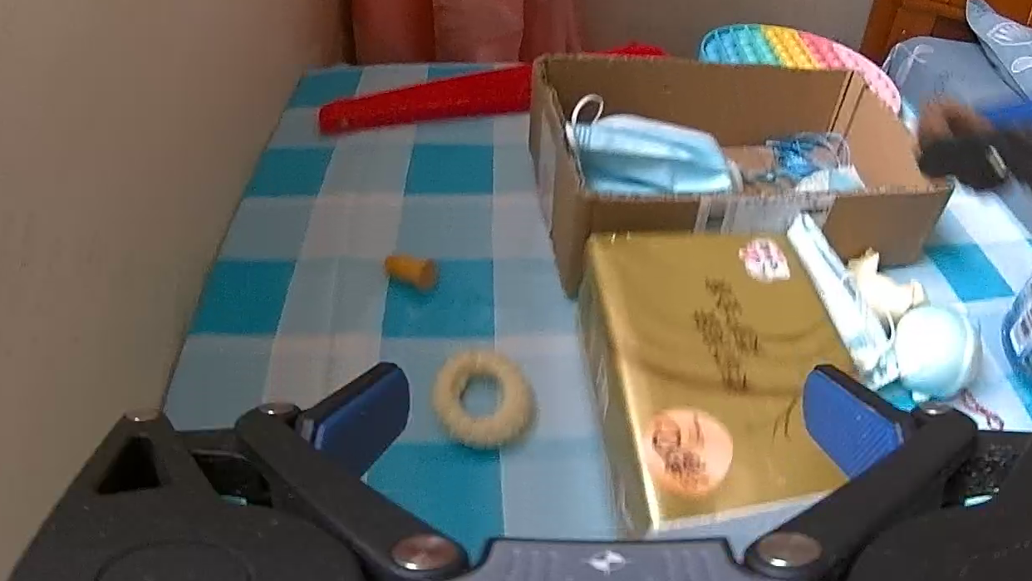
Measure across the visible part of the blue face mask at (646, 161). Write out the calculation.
Actual span: about 8.3 cm
Opposite edges: (566, 134), (732, 190)
Apparent span = sqrt((732 - 566)^2 + (190 - 134)^2) = 175 px
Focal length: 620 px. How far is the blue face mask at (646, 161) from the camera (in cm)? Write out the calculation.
Distance from the camera = focal length * actual span / apparent span = 620 * 8.3 / 175 = 29.4 cm
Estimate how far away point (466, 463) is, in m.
0.230
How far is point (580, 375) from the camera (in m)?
0.271
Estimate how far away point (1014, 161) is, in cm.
15.5
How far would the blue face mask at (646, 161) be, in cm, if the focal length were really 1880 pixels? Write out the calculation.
Distance from the camera = focal length * actual span / apparent span = 1880 * 8.3 / 175 = 89.2 cm
